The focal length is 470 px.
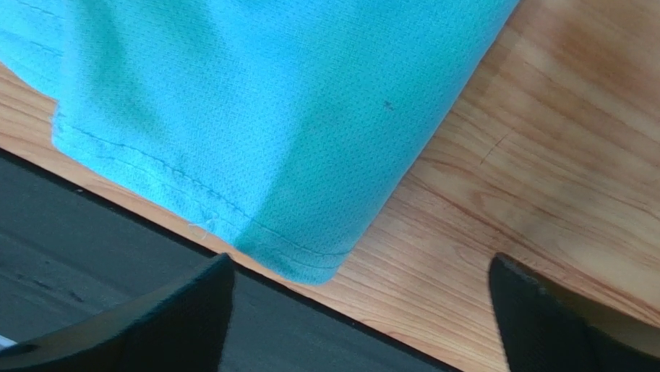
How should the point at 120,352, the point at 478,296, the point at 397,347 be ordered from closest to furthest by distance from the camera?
the point at 120,352, the point at 478,296, the point at 397,347

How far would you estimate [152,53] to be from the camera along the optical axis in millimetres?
134

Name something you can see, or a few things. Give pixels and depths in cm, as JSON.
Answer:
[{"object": "black strip", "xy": [73, 238], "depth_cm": 19.5}]

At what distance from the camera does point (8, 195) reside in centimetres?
19.1

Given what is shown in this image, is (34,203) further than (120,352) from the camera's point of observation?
Yes

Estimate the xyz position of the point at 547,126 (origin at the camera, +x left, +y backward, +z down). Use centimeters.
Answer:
(-5.9, -12.3, -1.6)

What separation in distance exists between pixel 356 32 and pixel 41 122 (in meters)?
0.12

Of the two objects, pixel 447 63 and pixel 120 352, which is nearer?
pixel 120 352

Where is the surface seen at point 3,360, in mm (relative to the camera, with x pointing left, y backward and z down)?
(48, -71, 26)

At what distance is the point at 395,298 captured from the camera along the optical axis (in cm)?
17.1

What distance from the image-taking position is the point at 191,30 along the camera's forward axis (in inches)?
5.02

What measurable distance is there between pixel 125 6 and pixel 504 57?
0.330ft

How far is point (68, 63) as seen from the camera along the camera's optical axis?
0.14 m

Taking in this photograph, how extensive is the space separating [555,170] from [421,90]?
4.7 cm

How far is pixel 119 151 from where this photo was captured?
0.492 feet

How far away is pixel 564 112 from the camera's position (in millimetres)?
120

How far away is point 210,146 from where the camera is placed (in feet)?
0.46

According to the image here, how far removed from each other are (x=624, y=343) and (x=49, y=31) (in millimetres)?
165
